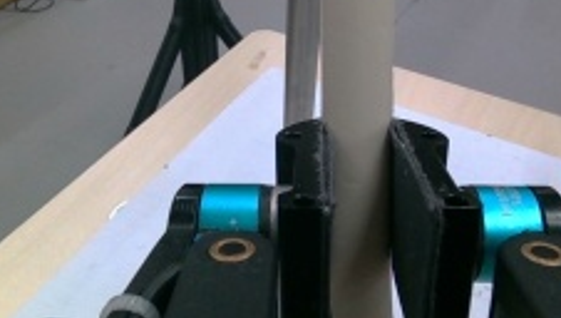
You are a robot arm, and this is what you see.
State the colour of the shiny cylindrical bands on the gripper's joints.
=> Bright blue
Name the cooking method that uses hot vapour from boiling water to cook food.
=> Steaming
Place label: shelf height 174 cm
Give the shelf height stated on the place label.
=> 174 cm
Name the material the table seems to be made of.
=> Light wood
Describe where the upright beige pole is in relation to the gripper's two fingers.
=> The beige pole is between the gripper's two fingers.
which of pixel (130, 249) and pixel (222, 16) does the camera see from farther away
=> Pixel (222, 16)
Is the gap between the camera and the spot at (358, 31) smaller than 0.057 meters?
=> Nope
